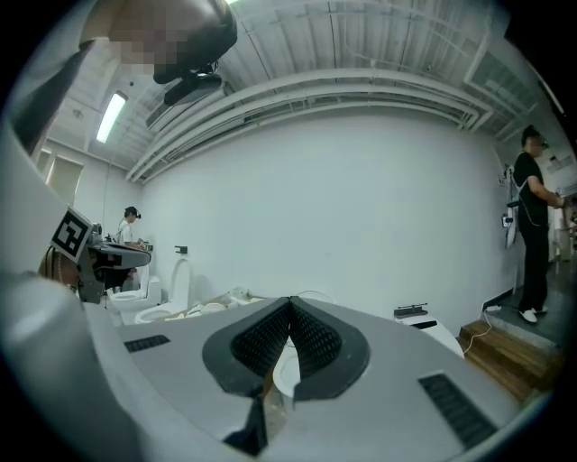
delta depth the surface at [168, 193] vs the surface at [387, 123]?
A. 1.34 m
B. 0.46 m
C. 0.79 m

C

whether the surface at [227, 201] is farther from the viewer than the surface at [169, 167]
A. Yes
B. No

B

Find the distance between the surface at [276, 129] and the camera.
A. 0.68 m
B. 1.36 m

B

